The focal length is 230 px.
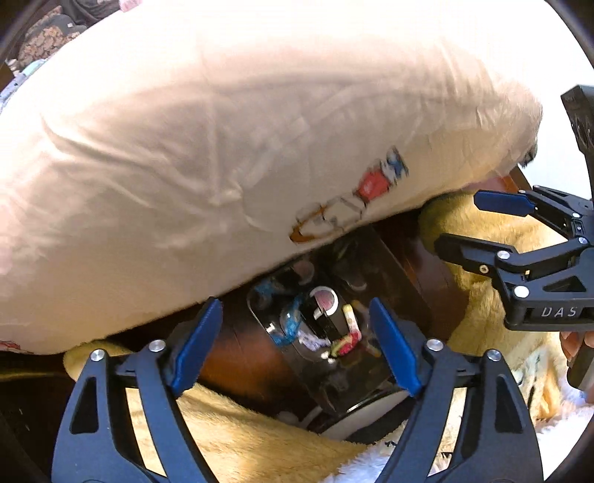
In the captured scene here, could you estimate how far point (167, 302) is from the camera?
0.189 m

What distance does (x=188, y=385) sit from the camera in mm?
63

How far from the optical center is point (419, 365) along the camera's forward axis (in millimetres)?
63

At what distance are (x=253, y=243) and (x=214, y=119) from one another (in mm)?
108

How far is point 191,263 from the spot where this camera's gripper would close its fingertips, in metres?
0.082

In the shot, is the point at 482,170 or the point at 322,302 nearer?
the point at 482,170

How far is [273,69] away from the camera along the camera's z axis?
0.258 feet

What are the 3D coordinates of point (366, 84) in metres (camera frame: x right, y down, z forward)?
(0.037, -0.083, 0.098)

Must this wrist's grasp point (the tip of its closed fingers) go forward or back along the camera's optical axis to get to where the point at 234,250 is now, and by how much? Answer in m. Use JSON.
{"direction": "forward", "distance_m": 0.042}

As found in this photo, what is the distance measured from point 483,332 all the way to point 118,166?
0.377 metres

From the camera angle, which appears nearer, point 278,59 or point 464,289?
point 278,59

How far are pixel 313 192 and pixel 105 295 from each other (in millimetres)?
179

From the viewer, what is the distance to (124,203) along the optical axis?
3.45 inches

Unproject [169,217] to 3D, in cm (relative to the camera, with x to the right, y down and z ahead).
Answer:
(-6.9, -1.2, 11.0)

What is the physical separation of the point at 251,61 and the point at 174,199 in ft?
0.248

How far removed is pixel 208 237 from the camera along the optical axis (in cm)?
13.9

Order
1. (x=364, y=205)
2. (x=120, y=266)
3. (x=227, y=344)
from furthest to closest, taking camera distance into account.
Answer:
(x=227, y=344)
(x=364, y=205)
(x=120, y=266)

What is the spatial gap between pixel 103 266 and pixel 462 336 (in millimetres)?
406

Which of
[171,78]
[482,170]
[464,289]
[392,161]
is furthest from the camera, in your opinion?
[464,289]

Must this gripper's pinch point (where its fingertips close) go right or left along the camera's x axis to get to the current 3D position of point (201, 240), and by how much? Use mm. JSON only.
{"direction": "left", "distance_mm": 61}

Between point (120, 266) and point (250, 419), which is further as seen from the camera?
point (250, 419)

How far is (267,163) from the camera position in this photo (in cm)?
11.4

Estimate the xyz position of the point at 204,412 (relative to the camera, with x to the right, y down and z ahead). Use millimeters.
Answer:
(-117, 218, 209)

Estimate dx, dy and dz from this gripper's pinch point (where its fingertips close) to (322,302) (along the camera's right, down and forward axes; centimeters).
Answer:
(5.0, 9.3, 31.7)

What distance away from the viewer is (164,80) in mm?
64

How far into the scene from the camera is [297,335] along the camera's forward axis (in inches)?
16.70
